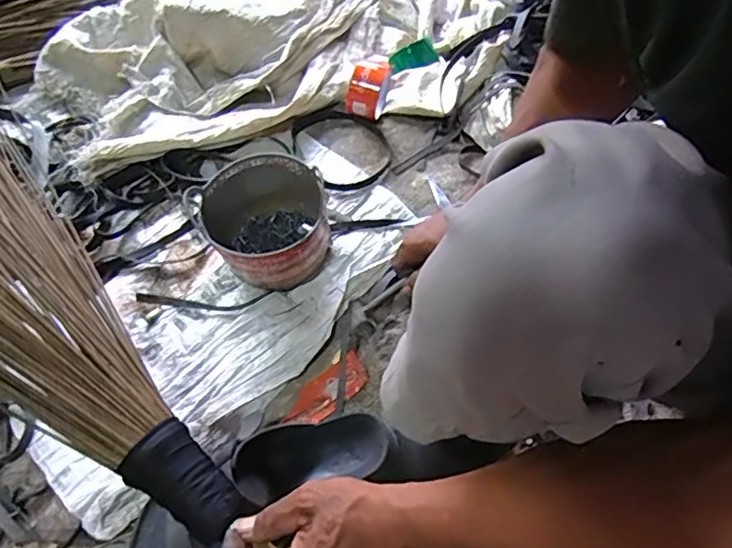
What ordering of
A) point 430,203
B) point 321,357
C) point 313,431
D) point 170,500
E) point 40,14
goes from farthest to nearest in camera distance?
point 40,14, point 430,203, point 321,357, point 313,431, point 170,500

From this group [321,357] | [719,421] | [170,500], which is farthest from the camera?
[321,357]

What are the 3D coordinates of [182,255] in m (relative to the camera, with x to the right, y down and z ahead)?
(-0.250, -0.026, 0.787)

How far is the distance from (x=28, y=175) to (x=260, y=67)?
0.383 metres

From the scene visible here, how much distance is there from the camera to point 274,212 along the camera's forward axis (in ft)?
2.582

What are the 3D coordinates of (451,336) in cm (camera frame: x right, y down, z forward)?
(3.6, 2.7, 24.7)

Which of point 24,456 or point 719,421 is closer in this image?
point 719,421

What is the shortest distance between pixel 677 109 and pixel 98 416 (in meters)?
0.436

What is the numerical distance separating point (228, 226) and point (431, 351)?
551 millimetres

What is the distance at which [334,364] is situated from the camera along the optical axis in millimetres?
699

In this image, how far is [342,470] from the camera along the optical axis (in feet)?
1.902

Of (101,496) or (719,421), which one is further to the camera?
(101,496)

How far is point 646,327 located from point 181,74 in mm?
904

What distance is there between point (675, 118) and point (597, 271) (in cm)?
13.6

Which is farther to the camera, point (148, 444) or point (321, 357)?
point (321, 357)

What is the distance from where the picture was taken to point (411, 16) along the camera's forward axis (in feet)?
3.619

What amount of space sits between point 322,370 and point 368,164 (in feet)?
1.061

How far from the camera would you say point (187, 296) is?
2.472 ft

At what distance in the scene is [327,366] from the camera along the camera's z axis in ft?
2.296

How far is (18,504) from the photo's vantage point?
0.625m

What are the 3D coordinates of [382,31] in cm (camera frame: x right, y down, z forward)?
(2.9, -43.8, 104.3)

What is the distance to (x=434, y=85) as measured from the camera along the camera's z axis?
0.891 meters

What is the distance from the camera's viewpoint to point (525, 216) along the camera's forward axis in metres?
0.228
